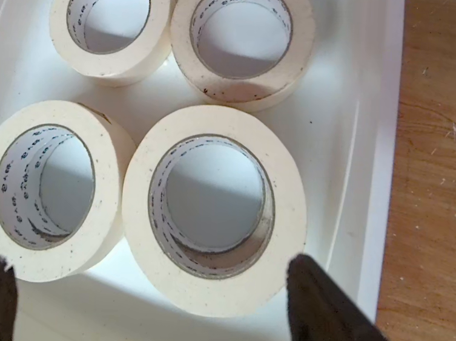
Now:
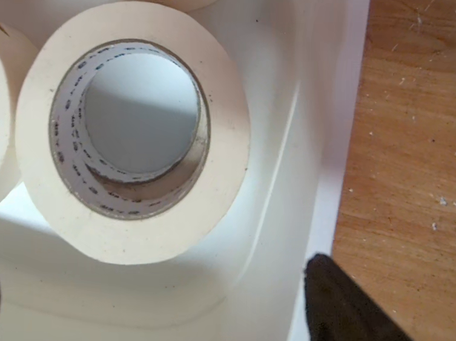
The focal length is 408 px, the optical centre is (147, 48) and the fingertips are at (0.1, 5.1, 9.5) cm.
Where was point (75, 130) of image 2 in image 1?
[162, 205]
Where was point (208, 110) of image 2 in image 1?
[273, 194]
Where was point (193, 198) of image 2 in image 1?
[261, 266]
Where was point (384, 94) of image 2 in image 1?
[427, 192]
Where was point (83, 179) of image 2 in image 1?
[171, 245]
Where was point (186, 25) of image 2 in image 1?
[254, 125]
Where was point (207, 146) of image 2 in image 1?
[272, 224]
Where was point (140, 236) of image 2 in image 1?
[218, 293]
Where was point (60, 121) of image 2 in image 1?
[155, 196]
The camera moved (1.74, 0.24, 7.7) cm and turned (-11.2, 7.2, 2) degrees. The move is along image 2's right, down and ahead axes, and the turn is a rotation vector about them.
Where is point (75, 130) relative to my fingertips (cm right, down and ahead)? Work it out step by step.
In image 1: (162, 205)
Lens distortion: small
Corrected for the turn = (162, 205) rotated by (11.2, -7.2, -2) degrees = (115, 119)
Disparity in x = 115 − 75 = 40 px
Pixels from centre = 115 − 147 = -32 px
Depth = (focal length × move right − pixels from centre × move ahead) / disparity = (408 × 1.74 − (-32) × 7.7) / 40 = (709.92 − (-246.4)) / 40 = 956.32 / 40 = 23.9 cm
Right of the camera ≈ -4.2 cm
Down from the camera ≈ 4.5 cm
From the fingertips = (right, down, depth) − fingertips = (-4.2, 4.5, 23.9) − (0.1, 5.1, 9.5) = (-4.3, -0.6, 14.4) cm
If I closed now, would that point be between the fingertips? no
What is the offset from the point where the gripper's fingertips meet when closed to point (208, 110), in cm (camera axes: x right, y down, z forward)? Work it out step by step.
In image 1: (273, 194)
Lens distortion: small
Corrected for the turn = (273, 194) rotated by (11.2, -7.2, -2) degrees = (217, 103)
Disparity in x = 217 − 208 = 9 px, too small to triangulate
Estimated depth ≈ 19.6 cm
Right of the camera ≈ 3.0 cm
Down from the camera ≈ 2.8 cm
From the fingertips = (right, down, depth) − fingertips = (3.0, 2.8, 19.6) − (0.1, 5.1, 9.5) = (2.9, -2.3, 10.1) cm
If I closed now, would that point be between the fingertips? no
